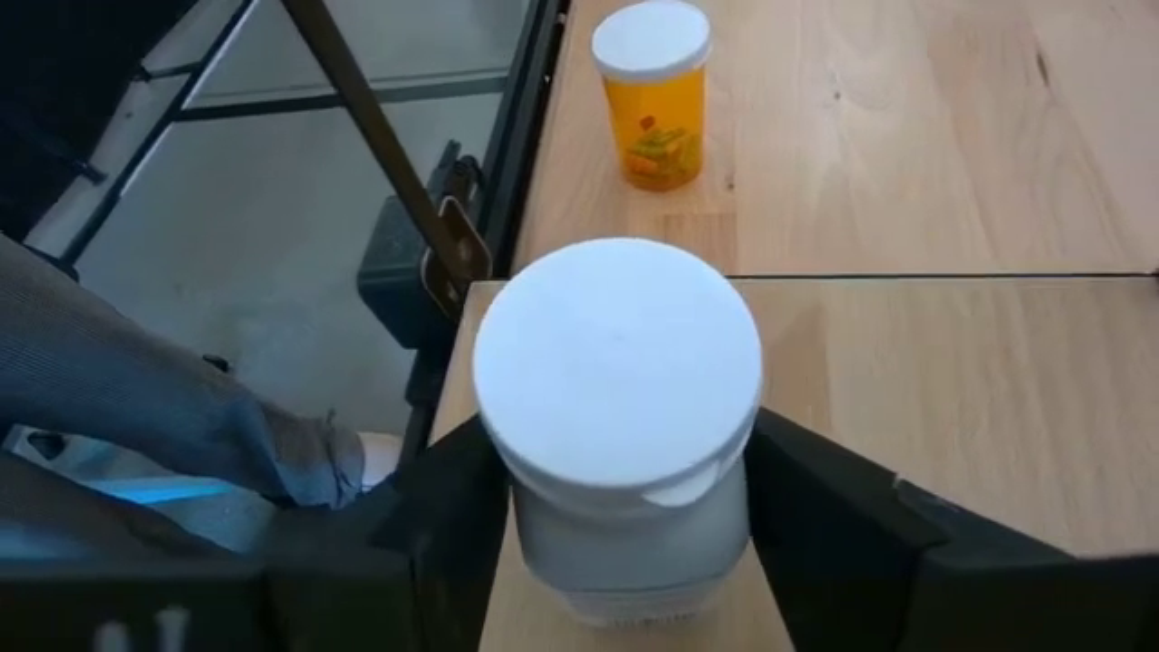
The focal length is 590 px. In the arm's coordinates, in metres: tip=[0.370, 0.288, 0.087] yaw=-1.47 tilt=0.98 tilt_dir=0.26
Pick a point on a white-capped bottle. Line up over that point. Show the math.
White-capped bottle: at (623, 426)
Where the gripper would land: (635, 423)
Offset right in the image ≈ 0.003 m
Offset up in the image ≈ -0.015 m
Image right, in the arm's axes = (cos(yaw), sin(yaw)) = (cos(-1.47), sin(-1.47)) = (0.101, -0.995)
Image up, in the arm's axes = (-sin(yaw), cos(yaw)) = (0.995, 0.101)
Move = offset right · image right + offset up · image up = 0.003 · (0.101, -0.995) + (-0.015) · (0.995, 0.101) = (-0.015, -0.005) m
Goal = tip + move = (0.370, 0.288) + (-0.015, -0.005) = (0.355, 0.283) m
Length of the move = √((-0.015)² + (-0.005)²) = 0.016 m
Lined up before moving (within 0.02 m)? 0.016 < 0.02, so yes
